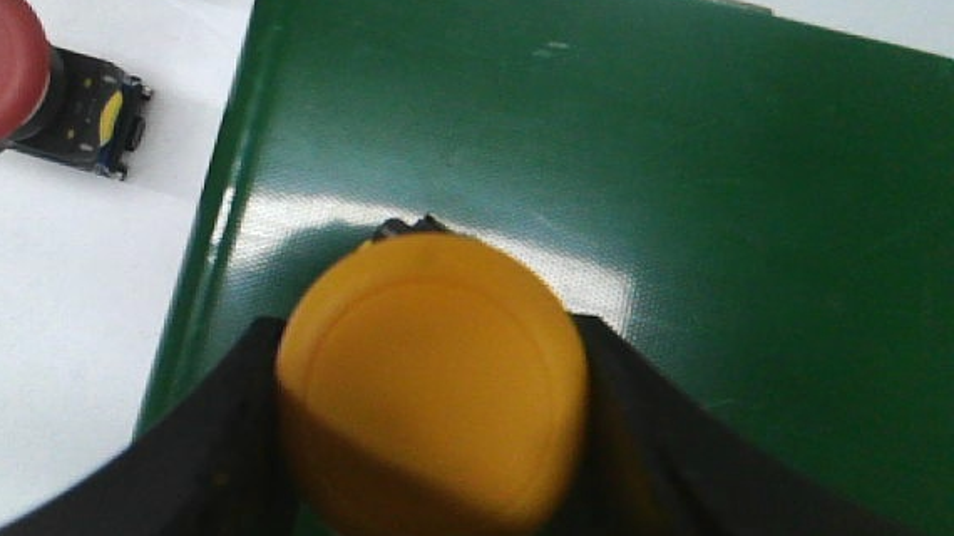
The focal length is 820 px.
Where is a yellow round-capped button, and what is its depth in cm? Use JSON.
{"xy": [434, 396], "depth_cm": 9.9}
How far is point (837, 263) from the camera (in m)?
0.17
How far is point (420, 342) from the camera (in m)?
0.10
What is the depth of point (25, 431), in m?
0.23
